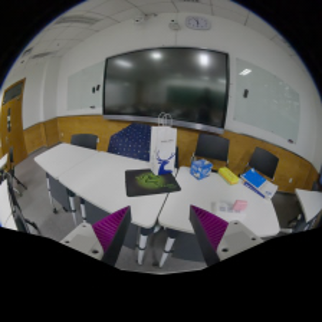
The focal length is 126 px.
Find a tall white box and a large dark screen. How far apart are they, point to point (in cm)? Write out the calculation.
Tall white box: pixel (163, 148), depth: about 72.1 cm
Large dark screen: pixel (166, 87), depth: about 145.9 cm
Difference across the image: about 90.4 cm
Depth difference = 145.9 - 72.1 = 73.8 cm
Total distance = sqrt(difference across the image^2 + depth difference^2) = sqrt(90.4^2 + 73.8^2) = 116.7 cm
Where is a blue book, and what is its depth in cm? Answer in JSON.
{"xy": [259, 181], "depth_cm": 71.1}
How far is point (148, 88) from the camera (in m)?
1.533
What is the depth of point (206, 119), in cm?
151.3
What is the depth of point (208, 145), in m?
1.484
